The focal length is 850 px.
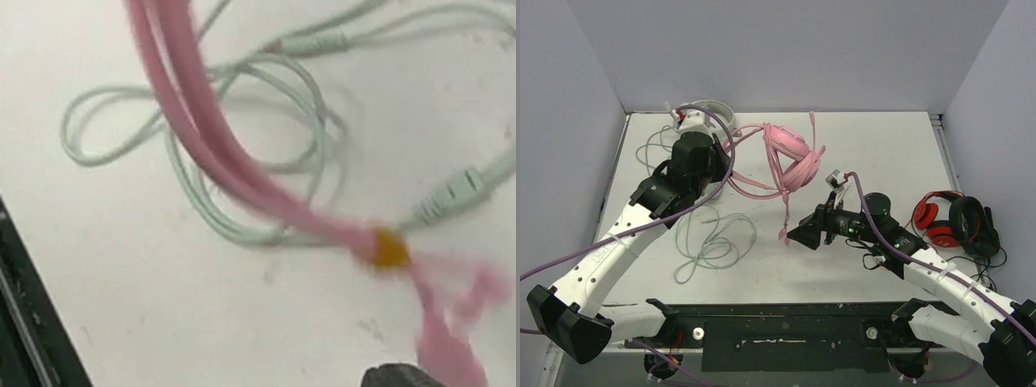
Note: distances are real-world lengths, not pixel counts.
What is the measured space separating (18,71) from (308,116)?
0.794ft

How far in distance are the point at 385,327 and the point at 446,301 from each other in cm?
2.7

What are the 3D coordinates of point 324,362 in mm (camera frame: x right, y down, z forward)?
(28, 72, 360)

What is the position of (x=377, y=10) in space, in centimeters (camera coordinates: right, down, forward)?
(5.7, -8.7, 42.8)

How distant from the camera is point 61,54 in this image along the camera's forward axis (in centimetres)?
55.3

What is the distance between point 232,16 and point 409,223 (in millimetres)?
178

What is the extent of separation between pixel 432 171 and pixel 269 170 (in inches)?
3.24

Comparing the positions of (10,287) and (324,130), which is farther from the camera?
(10,287)

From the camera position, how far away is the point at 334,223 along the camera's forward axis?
384 millimetres

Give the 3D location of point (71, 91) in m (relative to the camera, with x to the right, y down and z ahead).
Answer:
(-0.117, -0.063, 0.530)

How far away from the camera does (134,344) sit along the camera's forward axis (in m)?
0.418

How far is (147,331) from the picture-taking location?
1.371ft

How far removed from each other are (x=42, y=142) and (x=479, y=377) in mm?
314

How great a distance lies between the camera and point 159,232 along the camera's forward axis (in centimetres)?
44.1

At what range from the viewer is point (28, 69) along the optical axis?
0.566m

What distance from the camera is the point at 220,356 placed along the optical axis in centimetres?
38.9

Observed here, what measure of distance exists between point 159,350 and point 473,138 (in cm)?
17.4

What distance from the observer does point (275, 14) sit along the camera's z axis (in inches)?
18.26

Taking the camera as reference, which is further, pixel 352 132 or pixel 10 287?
pixel 10 287

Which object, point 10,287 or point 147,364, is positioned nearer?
point 147,364

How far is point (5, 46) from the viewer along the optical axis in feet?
1.943

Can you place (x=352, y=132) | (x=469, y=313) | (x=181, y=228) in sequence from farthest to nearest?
(x=181, y=228) → (x=352, y=132) → (x=469, y=313)

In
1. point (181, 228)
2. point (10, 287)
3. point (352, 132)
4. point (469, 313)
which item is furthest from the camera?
point (10, 287)
